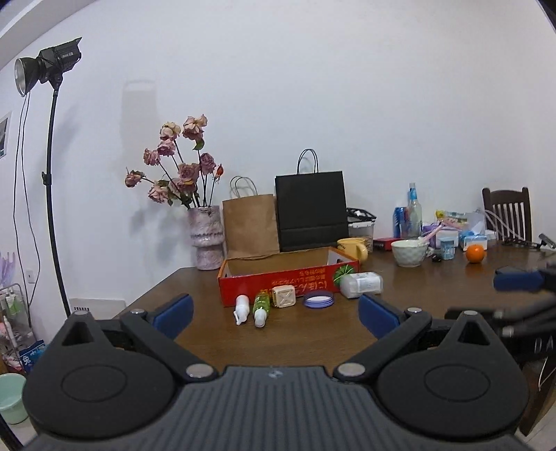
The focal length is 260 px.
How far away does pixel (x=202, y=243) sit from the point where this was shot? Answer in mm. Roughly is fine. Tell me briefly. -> 915 mm from the camera.
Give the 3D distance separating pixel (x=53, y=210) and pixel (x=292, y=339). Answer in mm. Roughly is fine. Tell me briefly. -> It's about 1399 mm.
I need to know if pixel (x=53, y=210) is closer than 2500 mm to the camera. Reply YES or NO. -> YES
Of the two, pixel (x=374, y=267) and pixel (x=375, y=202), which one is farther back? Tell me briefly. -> Pixel (x=375, y=202), by depth.
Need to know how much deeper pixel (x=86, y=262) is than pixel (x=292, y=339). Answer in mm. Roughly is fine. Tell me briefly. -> 648 mm.
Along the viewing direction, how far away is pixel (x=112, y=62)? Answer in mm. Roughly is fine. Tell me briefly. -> Roughly 943 mm.
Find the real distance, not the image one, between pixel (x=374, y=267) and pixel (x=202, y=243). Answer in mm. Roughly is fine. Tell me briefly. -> Around 593 mm, point to point.
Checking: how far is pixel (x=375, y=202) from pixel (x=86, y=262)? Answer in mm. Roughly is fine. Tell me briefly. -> Just about 1394 mm.
